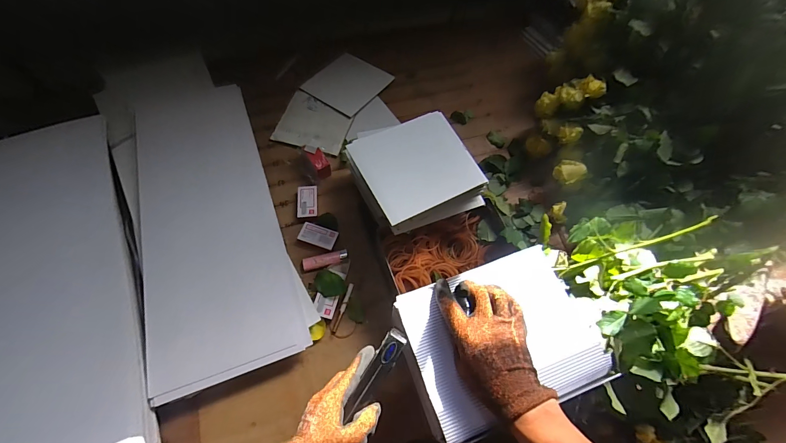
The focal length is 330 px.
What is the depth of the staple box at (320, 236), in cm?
61.6
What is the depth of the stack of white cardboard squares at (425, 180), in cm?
52.9
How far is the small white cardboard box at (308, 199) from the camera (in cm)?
64.5
